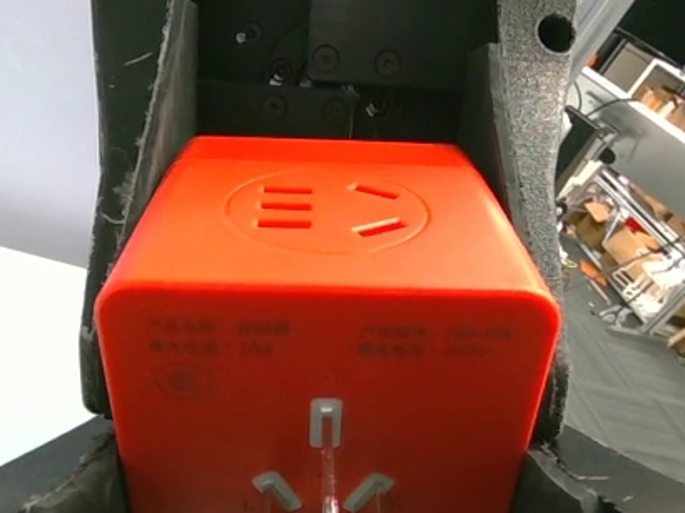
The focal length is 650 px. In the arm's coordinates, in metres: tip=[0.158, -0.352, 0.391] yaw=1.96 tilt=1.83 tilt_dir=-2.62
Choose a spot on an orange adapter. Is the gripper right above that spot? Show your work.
Orange adapter: pixel (328, 314)
Where the gripper would land: (323, 381)
Offset right in the picture ≈ -0.020 m
Offset up in the picture ≈ -0.041 m (measured parallel to the ground, though from here the point appears above the landing spot)
Picture right, in the arm's axes = (cos(yaw), sin(yaw)) = (cos(1.96), sin(1.96)) = (-0.379, 0.925)
Picture up, in the arm's axes = (-sin(yaw), cos(yaw)) = (-0.925, -0.379)
Move = offset right · picture right + offset up · picture up = -0.020 · (-0.379, 0.925) + (-0.041) · (-0.925, -0.379) = (0.046, -0.003) m
Target = tip + move = (0.158, -0.352) + (0.046, -0.003) = (0.204, -0.355) m
Length of the move = √(0.046² + (-0.003)²) = 0.046 m
Lined up (within 0.02 m)? 0.046 ≥ 0.02, so no
